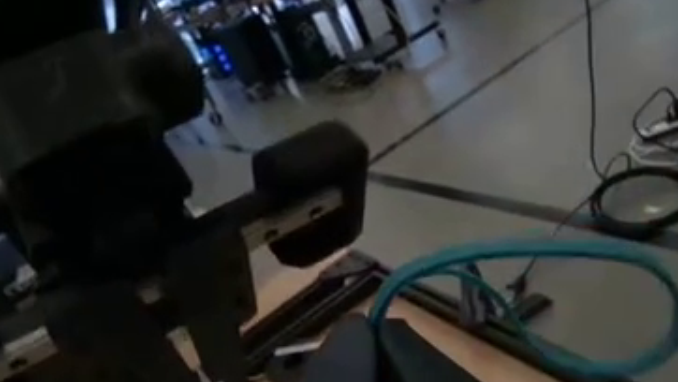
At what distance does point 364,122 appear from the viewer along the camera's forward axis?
12.195 ft

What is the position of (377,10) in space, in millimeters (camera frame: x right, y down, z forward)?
(288, -1385, 4828)

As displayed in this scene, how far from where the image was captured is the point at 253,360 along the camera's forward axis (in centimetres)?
68.9

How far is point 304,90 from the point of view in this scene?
4.864 metres

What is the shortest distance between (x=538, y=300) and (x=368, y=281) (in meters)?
1.099

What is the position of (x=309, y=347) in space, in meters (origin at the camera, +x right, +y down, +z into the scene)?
(-0.031, 0.164, 0.624)

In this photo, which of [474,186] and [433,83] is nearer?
[474,186]

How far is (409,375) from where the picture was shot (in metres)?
0.078

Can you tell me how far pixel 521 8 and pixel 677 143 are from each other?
250.0 cm

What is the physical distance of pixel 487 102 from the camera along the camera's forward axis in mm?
3163

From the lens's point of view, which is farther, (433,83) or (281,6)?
(281,6)

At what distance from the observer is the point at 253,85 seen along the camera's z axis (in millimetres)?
4929

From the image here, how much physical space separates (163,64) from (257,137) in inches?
160.94

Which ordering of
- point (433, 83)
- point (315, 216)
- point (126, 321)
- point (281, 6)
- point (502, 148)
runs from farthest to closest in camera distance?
point (281, 6), point (433, 83), point (502, 148), point (315, 216), point (126, 321)

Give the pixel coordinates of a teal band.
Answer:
(527,285)

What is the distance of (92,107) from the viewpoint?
0.572 feet

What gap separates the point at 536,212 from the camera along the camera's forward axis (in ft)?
6.863

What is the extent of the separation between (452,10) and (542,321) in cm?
394.6
